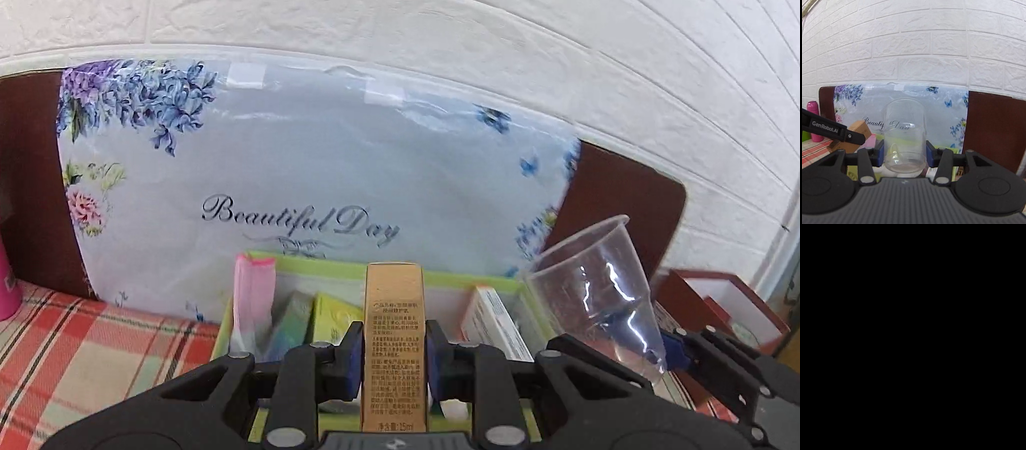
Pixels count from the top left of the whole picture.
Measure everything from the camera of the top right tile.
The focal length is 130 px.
Question: Is the brown headboard @ <997, 127> at less than 8 inches from the camera?
Answer: No

Question: Which is more close to camera, point <937, 20> or point <861, 7>?
Answer: Point <937, 20>

Question: So how far is the brown headboard @ <997, 127> from point <939, 165>? In inches, please.
Answer: ~11.5 inches

